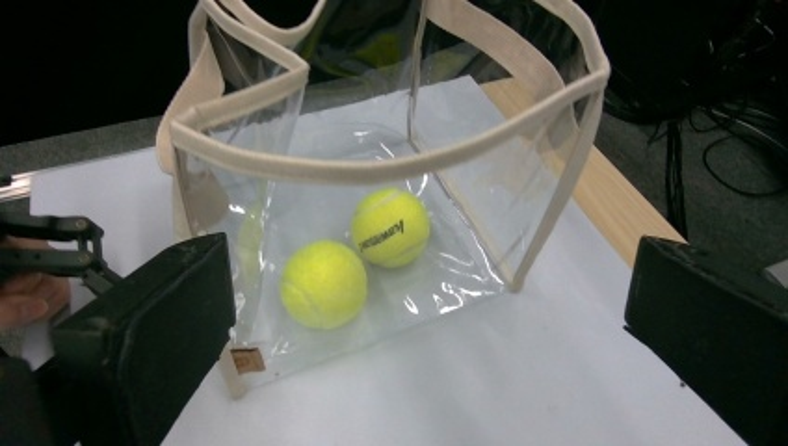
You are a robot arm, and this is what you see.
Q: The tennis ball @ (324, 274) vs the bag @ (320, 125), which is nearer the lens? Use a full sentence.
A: Of the tennis ball @ (324, 274) and the bag @ (320, 125), the camera is closer to the tennis ball.
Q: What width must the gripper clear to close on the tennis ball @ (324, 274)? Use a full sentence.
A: For the tennis ball @ (324, 274), the width is 6.3cm.
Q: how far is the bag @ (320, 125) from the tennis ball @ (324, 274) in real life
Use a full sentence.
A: A straight line from the tennis ball @ (324, 274) to the bag @ (320, 125) would be 22.6cm long.
